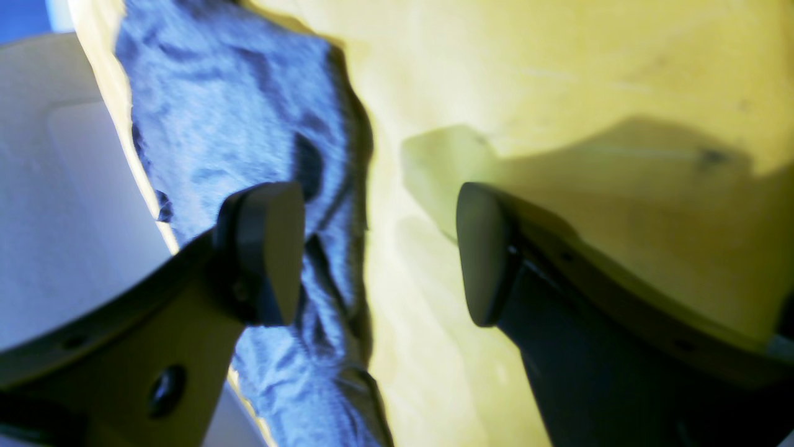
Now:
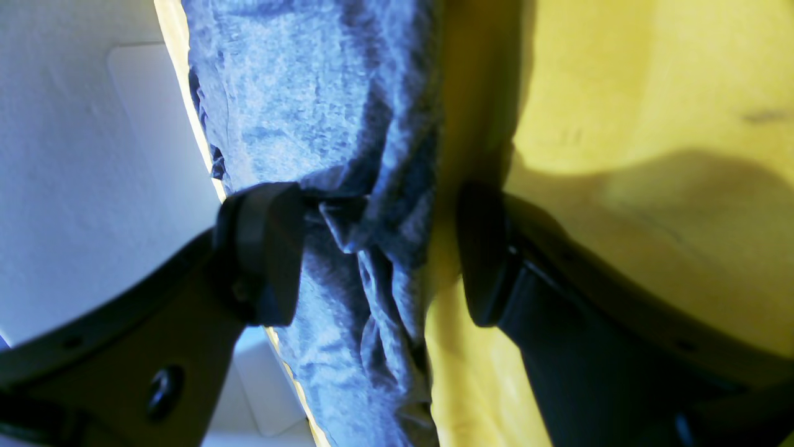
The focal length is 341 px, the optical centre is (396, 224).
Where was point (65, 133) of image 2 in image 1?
[2, 192]
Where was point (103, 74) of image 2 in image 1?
[43, 132]
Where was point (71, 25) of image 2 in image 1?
[10, 88]
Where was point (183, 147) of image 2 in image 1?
[128, 197]
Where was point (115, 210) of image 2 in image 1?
[55, 266]
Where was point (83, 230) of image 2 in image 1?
[20, 289]
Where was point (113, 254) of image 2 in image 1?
[53, 312]
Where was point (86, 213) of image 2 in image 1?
[24, 271]
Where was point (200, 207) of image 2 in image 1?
[147, 255]
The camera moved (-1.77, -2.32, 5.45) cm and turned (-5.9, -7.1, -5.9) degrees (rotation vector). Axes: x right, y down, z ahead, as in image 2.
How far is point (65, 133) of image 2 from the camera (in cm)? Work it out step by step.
Same point in image 1: (2, 192)
Lens distortion: too large to triangulate
Depth: about 51.8 cm
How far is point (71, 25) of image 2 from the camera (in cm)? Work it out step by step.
Same point in image 1: (10, 88)
Lens distortion: too large to triangulate
Depth: about 47.0 cm
